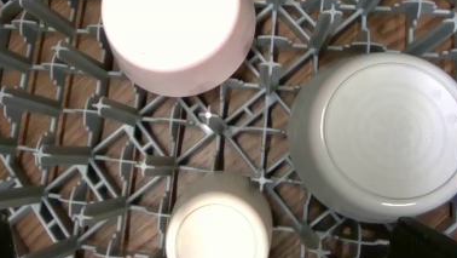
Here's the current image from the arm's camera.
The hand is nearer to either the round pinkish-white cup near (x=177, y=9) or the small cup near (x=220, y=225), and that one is the small cup.
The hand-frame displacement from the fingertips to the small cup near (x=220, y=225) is 11 mm to the right, 86 mm down and 95 mm forward.
